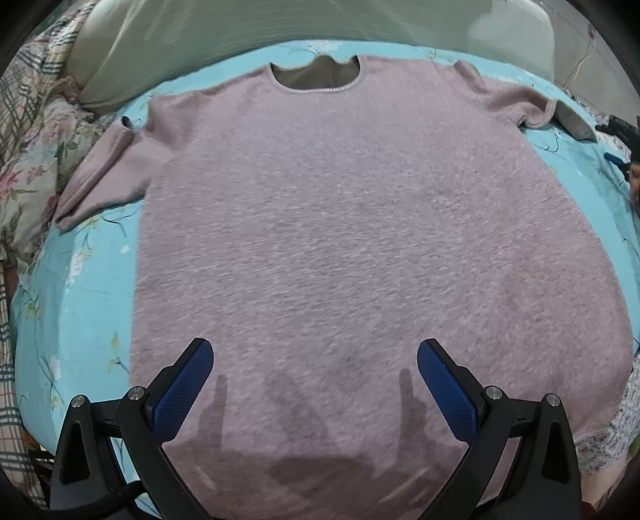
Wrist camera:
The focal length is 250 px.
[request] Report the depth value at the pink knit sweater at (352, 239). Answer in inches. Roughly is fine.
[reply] The camera's distance to the pink knit sweater at (352, 239) comes out to 7 inches.
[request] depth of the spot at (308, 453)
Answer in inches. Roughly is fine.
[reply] The distance from the camera to the spot at (308, 453) is 4 inches.
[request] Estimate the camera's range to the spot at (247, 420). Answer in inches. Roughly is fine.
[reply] The z-distance from the camera to the spot at (247, 420) is 5 inches.
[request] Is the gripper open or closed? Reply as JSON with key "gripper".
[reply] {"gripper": "open"}
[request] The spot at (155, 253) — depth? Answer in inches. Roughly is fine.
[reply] The spot at (155, 253) lies at roughly 7 inches from the camera.
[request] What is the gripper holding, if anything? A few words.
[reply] Nothing between its jaws
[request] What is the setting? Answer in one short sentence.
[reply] It looks like a bed or similar padded surface covered with a light blue floral sheet.
